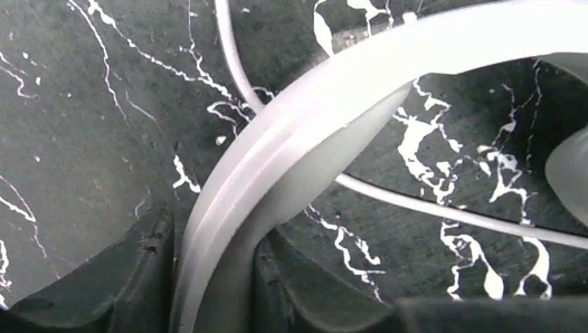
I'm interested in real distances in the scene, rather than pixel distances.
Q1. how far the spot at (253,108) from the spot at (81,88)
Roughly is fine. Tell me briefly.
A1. Just about 6 cm.

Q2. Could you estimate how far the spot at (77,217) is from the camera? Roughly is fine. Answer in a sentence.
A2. I'd say 18 cm.

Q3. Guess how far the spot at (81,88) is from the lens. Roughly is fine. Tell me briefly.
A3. Around 16 cm.

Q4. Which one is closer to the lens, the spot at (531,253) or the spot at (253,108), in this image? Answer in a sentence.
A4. It looks like the spot at (253,108) is nearer.

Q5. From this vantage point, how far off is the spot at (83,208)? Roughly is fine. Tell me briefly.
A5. Depth: 17 cm.

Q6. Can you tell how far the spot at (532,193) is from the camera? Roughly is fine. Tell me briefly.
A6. Approximately 19 cm.

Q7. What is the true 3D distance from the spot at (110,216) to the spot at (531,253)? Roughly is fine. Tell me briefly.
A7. Roughly 16 cm in a straight line.

